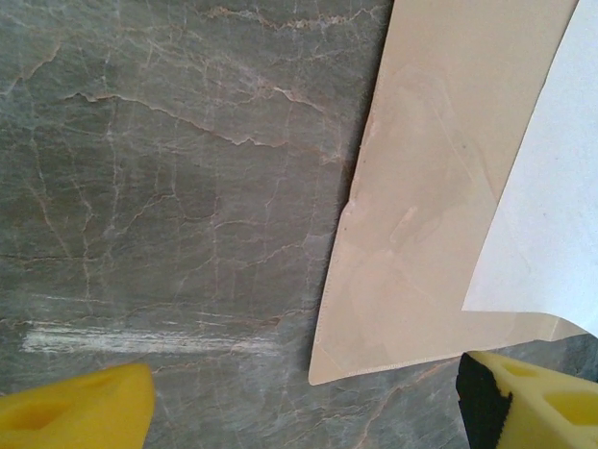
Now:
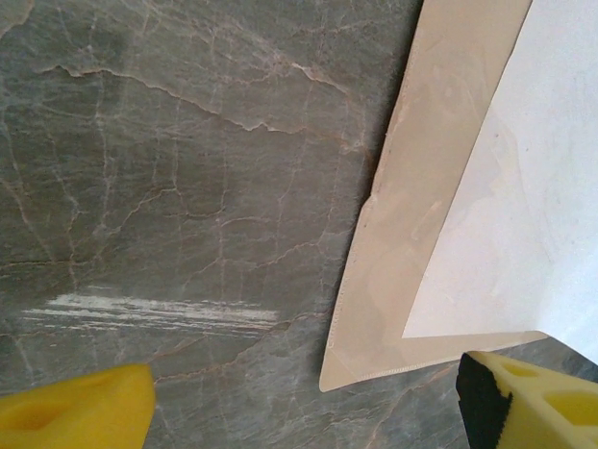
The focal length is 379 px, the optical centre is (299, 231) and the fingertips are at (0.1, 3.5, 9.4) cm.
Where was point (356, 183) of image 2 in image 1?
[335, 190]
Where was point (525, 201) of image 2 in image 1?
[498, 206]
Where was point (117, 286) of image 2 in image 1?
[124, 280]
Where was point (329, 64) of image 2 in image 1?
[306, 87]
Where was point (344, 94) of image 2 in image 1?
[321, 113]
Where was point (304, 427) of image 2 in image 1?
[296, 421]
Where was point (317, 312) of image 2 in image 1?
[304, 309]
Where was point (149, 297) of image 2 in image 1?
[152, 291]
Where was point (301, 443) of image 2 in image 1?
[294, 438]
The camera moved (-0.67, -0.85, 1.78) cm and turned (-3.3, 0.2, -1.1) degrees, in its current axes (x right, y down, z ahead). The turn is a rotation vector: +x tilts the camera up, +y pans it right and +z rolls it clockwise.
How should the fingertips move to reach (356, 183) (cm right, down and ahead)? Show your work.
Match in image 1: (335, 190)
Lens distortion: small
With the camera's turn undone = (335, 190) rotated by (3.3, -0.2, 1.1) degrees = (335, 168)
Parallax in x = 335 - 356 = -21 px
Pixels from centre = 335 - 299 = 36 px
Depth = (focal length × move right - pixels from centre × move ahead) / parallax = (379 × (-0.67) - 36 × 1.78) / (-21) = (-253.93 - 64.08) / (-21) = -318.01 / (-21) = 15.1 cm
Right of the camera = (x - centre x) × depth / focal length = (356 - 299) × 15.1 / 379 = 2.3 cm
Down from the camera = (y - centre y) × depth / focal length = (183 - 231) × 15.1 / 379 = -1.9 cm
From the fingertips = (right, down, depth) - fingertips = (2.3, -1.9, 15.1) - (0.1, 3.5, 9.4) = (2.2, -5.4, 5.7) cm
If I closed now, would that point be between the fingertips? no
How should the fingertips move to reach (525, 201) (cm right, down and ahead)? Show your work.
Match in image 1: (498, 206)
Lens distortion: small
With the camera's turn undone = (498, 206) rotated by (3.3, -0.2, 1.1) degrees = (498, 188)
Parallax in x = 498 - 525 = -27 px
Pixels from centre = 498 - 299 = 199 px
Depth = (focal length × move right - pixels from centre × move ahead) / parallax = (379 × (-0.67) - 199 × 1.78) / (-27) = (-253.93 - 354.22) / (-27) = -608.15 / (-27) = 22.5 cm
Right of the camera ≈ 13.6 cm
Down from the camera ≈ -1.8 cm
From the fingertips = (right, down, depth) - fingertips = (13.6, -1.8, 22.5) - (0.1, 3.5, 9.4) = (13.5, -5.3, 13.1) cm
If I closed now, would that point be between the fingertips? no
